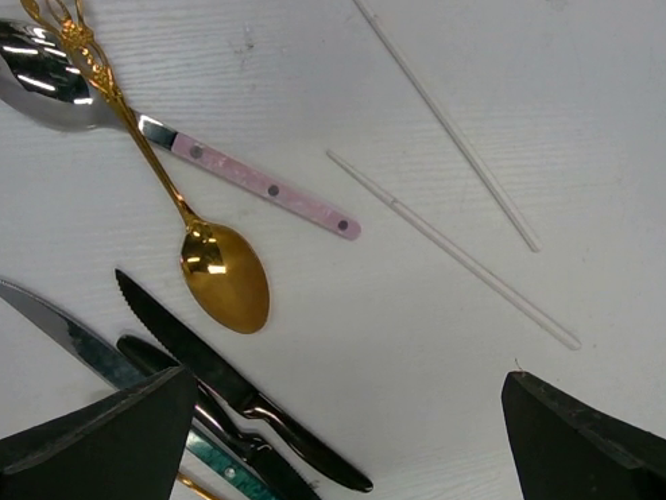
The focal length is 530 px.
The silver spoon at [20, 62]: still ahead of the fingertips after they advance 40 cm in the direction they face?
no

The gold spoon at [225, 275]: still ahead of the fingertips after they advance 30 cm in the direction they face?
no

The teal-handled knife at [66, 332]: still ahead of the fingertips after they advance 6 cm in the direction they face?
yes

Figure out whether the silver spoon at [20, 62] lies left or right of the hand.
For the silver spoon at [20, 62], it's left.

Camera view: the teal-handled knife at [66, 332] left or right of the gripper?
Left, as far as I can tell.

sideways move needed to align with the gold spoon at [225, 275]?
Just about 0.073 m to the left.

